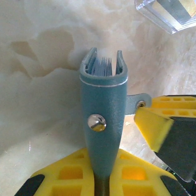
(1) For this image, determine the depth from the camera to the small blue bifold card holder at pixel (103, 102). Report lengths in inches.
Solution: approximately 2.1 inches
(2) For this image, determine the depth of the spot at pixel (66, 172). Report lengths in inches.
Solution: approximately 2.7 inches
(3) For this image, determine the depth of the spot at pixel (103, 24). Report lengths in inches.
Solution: approximately 4.9 inches
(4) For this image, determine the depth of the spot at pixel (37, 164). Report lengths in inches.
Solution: approximately 4.3 inches
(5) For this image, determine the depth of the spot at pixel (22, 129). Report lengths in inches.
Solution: approximately 3.8 inches
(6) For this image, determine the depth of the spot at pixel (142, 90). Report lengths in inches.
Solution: approximately 7.9 inches
